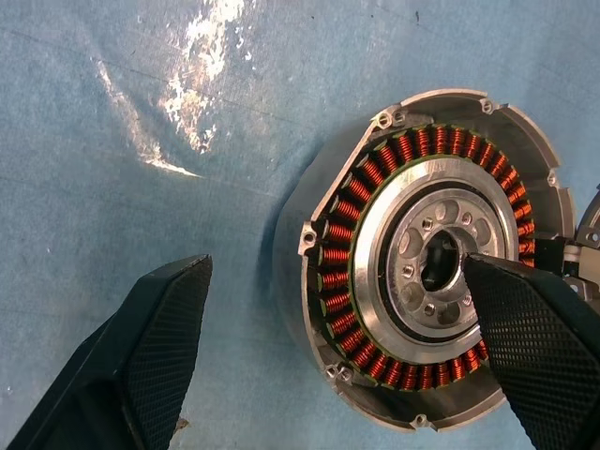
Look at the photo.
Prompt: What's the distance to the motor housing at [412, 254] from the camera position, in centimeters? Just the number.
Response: 11.9

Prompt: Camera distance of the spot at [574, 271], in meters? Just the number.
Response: 0.127

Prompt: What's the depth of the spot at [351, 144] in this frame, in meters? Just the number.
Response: 0.114

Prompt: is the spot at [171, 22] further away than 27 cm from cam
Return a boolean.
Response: False

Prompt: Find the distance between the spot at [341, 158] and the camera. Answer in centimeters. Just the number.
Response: 11.2

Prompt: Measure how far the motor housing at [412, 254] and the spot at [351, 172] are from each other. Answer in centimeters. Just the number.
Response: 3.3

